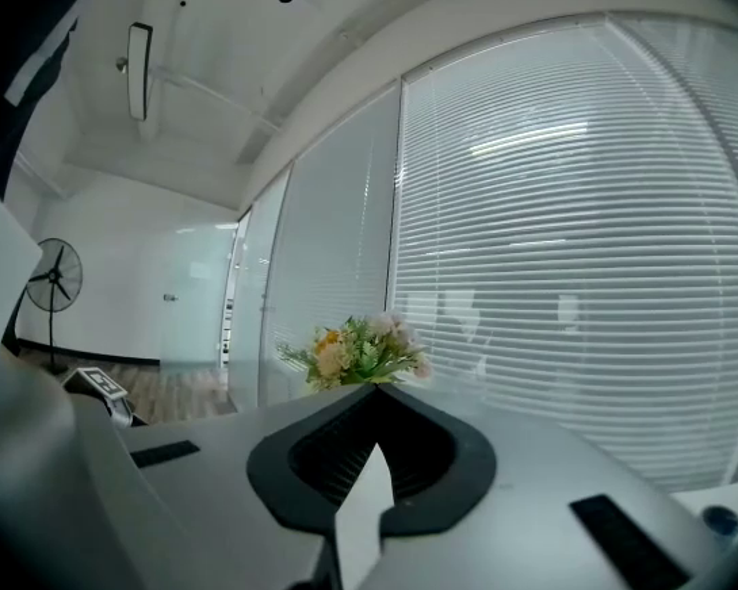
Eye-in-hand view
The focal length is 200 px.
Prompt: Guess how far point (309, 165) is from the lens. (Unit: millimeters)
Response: It's roughly 1186 millimeters from the lens.

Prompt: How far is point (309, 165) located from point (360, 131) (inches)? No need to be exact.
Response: ~19 inches

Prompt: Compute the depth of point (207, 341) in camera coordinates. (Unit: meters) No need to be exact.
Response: Close to 2.21 meters.

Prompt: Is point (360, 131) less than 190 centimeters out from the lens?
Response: Yes.

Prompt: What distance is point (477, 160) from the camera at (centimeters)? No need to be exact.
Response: Its depth is about 48 centimeters.

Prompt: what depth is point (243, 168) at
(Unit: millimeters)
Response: 2479 millimeters from the camera.

